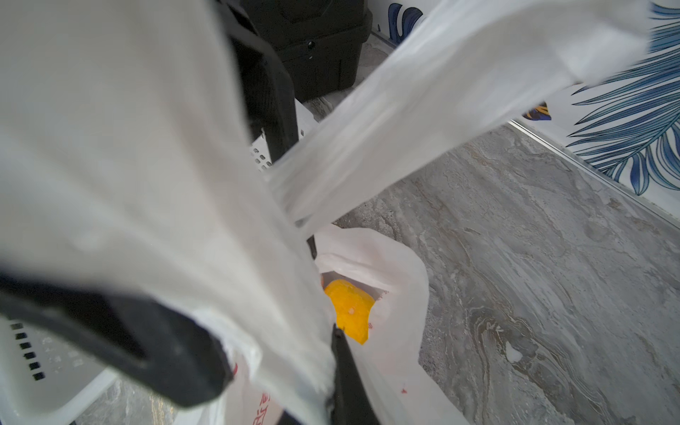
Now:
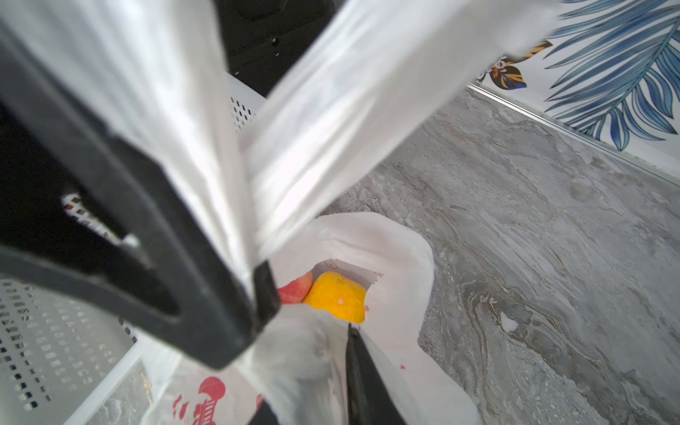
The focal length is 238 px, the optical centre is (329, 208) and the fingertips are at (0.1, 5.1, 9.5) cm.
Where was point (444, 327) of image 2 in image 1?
[448, 349]
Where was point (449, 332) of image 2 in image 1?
[453, 355]
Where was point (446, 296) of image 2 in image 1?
[453, 318]
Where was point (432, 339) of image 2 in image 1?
[435, 360]
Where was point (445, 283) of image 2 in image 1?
[453, 305]
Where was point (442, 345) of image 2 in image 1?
[445, 367]
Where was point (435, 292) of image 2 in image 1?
[443, 313]
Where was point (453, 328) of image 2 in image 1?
[458, 351]
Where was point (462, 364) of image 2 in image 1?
[463, 389]
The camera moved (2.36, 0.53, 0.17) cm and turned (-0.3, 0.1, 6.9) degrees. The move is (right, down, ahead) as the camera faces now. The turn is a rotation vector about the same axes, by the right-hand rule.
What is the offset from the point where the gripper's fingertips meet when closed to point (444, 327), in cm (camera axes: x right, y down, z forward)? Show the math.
In image 1: (448, 349)
Lens distortion: small
Corrected for the turn = (448, 349) rotated by (0.3, -0.1, -6.9) degrees = (463, 332)
Disparity in x = 463 − 444 = 19 px
Pixels from centre = 463 − 329 = 134 px
Depth = (focal length × move right − pixels from centre × move ahead) ÷ disparity = (238 × 2.36 − 134 × 0.17) ÷ 19 = (561.68 − 22.78) ÷ 19 = 538.9 ÷ 19 = 28.4 cm
Right of the camera ≈ 13.7 cm
Down from the camera ≈ 13.3 cm
From the fingertips = (right, down, depth) − fingertips = (13.7, 13.3, 28.4) − (0.1, 5.1, 9.5) = (13.6, 8.2, 18.9) cm
If I closed now, would that point be between the fingertips? no
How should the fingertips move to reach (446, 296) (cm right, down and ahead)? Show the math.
In image 1: (453, 318)
Lens distortion: small
Corrected for the turn = (453, 318) rotated by (0.3, -0.1, -6.9) degrees = (464, 301)
Disparity in x = 464 − 446 = 18 px
Pixels from centre = 464 − 329 = 135 px
Depth = (focal length × move right − pixels from centre × move ahead) ÷ disparity = (238 × 2.36 − 135 × 0.17) ÷ 18 = (561.68 − 22.95) ÷ 18 = 538.73 ÷ 18 = 29.9 cm
Right of the camera ≈ 14.7 cm
Down from the camera ≈ 10.4 cm
From the fingertips = (right, down, depth) − fingertips = (14.7, 10.4, 29.9) − (0.1, 5.1, 9.5) = (14.6, 5.3, 20.4) cm
If I closed now, would that point be between the fingertips? no
